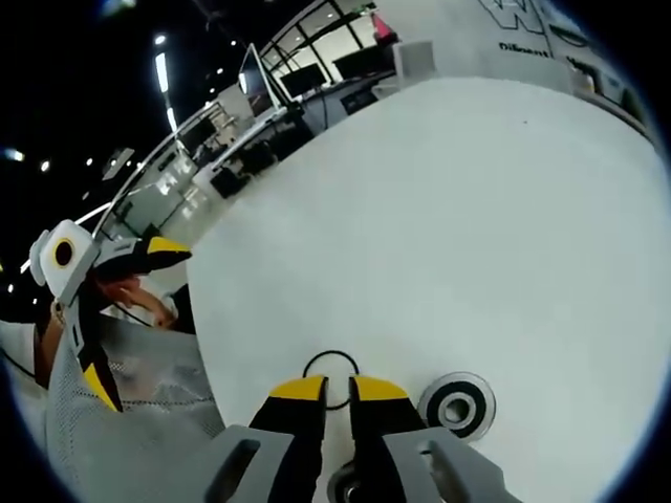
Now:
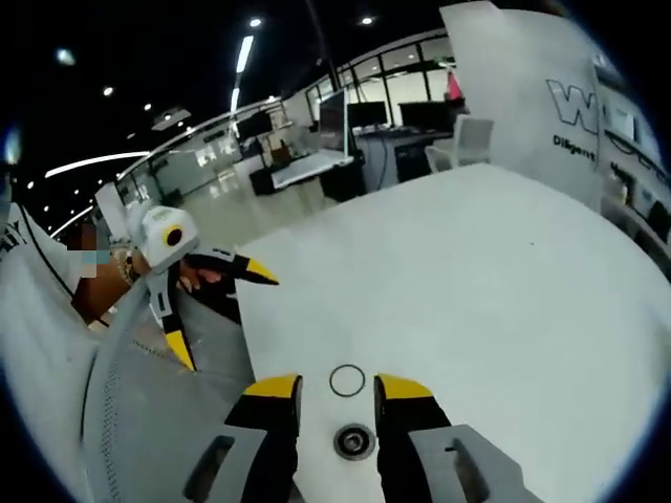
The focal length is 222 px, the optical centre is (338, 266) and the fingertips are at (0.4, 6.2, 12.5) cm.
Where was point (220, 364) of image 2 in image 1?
[177, 388]
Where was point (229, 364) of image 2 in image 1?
[189, 385]
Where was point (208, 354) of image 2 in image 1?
[158, 383]
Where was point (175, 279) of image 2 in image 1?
[101, 305]
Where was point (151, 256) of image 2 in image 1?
[52, 287]
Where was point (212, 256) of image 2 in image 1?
[114, 257]
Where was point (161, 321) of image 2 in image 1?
[79, 359]
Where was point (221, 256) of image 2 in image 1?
[123, 252]
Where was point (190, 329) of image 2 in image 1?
[120, 357]
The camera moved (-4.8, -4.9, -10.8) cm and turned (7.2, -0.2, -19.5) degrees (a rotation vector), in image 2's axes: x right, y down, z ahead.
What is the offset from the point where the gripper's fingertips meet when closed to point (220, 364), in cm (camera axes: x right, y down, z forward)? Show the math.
Same point in image 1: (177, 388)
Lens distortion: too large to triangulate
Depth by eye ≈ 26.2 cm
Right of the camera ≈ -16.7 cm
Down from the camera ≈ 13.8 cm
Offset = (right, down, depth) - fingertips = (-16.7, 13.8, 26.2) - (0.4, 6.2, 12.5) = (-17.1, 7.6, 13.7) cm
Is that point where the fingertips would close? no
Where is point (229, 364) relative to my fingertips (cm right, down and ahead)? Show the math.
Same point in image 1: (189, 385)
Lens distortion: too large to triangulate
Depth by eye ≈ 27.7 cm
Right of the camera ≈ -16.2 cm
Down from the camera ≈ 14.4 cm
Offset = (right, down, depth) - fingertips = (-16.2, 14.4, 27.7) - (0.4, 6.2, 12.5) = (-16.6, 8.2, 15.2) cm
Is that point where the fingertips would close? no
